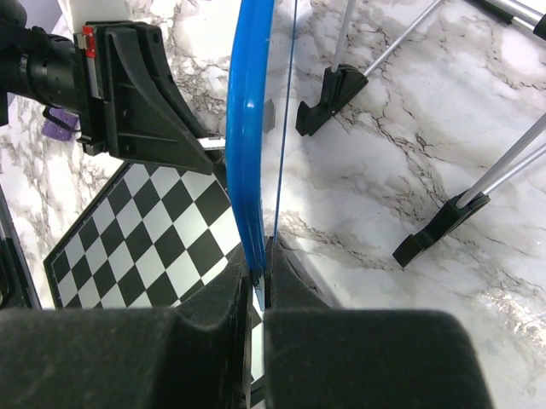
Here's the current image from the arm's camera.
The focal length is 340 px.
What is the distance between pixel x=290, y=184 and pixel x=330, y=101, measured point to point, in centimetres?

8.4 cm

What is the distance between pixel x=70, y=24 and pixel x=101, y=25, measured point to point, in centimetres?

2.1 cm

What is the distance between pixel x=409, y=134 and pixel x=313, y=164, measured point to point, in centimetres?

8.7 cm

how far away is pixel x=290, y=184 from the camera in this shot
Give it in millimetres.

324 mm

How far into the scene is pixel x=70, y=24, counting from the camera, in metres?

0.224 m

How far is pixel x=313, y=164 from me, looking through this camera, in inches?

12.4 in

